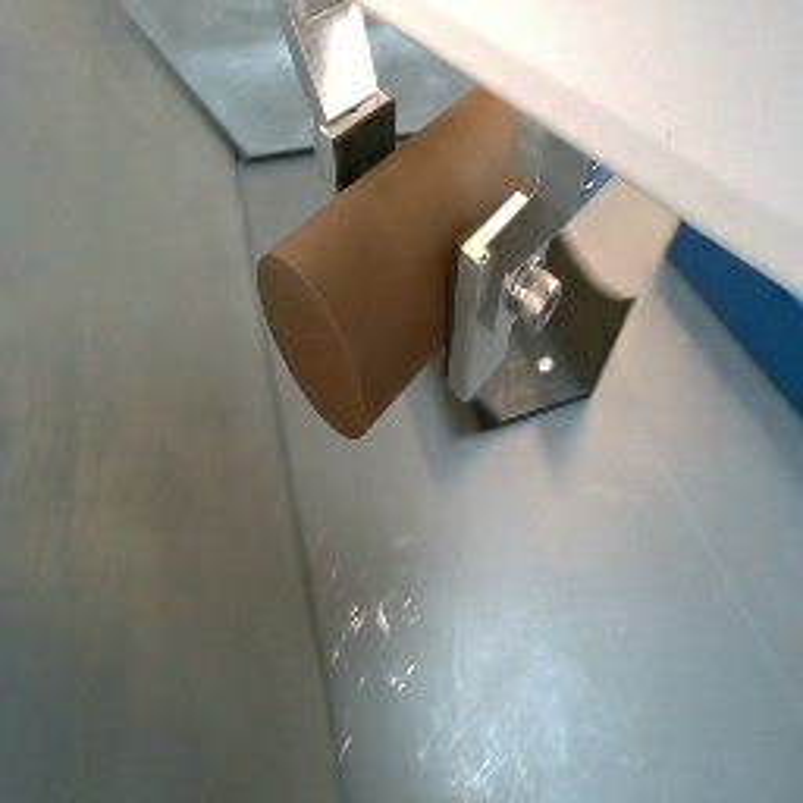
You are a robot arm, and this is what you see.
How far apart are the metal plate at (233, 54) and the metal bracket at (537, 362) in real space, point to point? 35.1 centimeters
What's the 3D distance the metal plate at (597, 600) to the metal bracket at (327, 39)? 26.7 centimeters
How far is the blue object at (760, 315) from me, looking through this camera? 37.3 centimeters
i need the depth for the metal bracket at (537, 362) 36.0 centimeters
